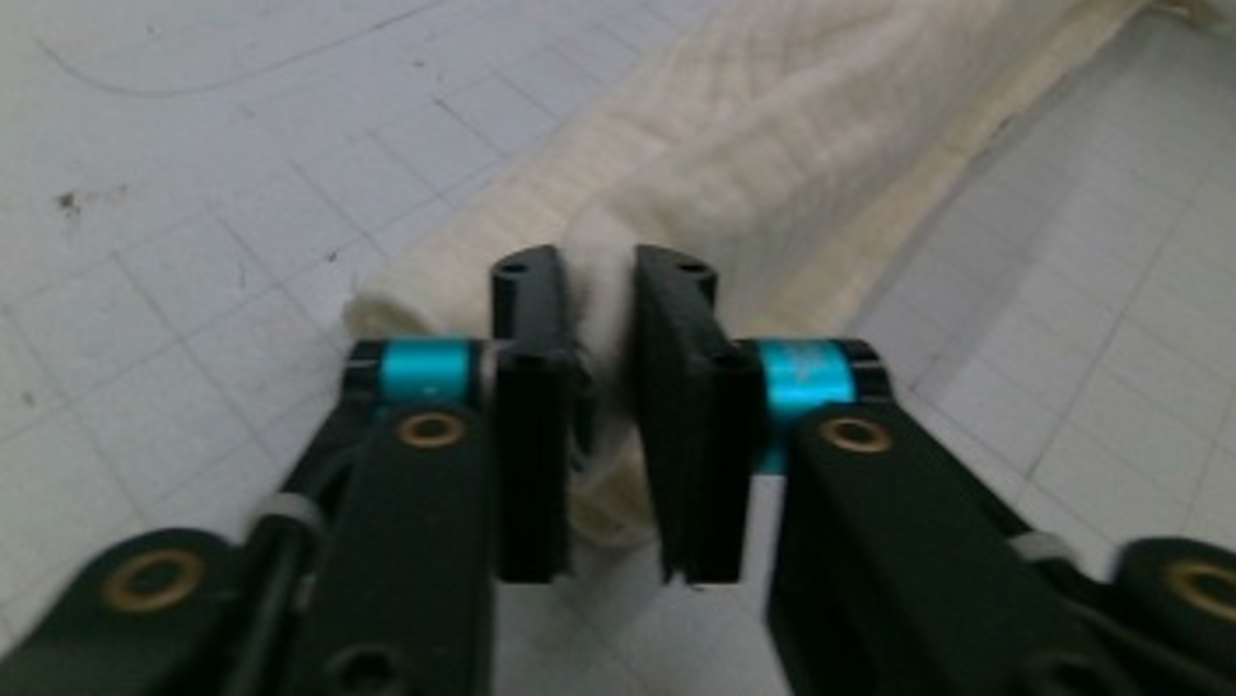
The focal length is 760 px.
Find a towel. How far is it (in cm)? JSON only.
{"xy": [775, 145], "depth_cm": 13.2}
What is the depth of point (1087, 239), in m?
0.186
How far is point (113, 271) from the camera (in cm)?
14.0
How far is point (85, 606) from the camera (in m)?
0.052
